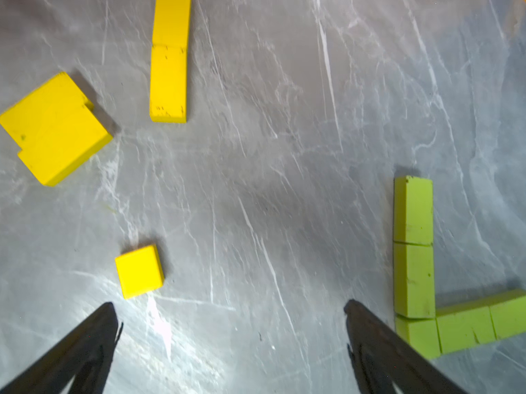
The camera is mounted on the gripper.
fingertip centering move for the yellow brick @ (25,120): Left 6.4 in / up 1.9 in
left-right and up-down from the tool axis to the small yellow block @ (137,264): Left 2.9 in / down 1.7 in
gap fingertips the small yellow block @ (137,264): 4.4 in
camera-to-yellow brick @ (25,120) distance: 7.1 in
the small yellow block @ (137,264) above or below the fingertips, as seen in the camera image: Above
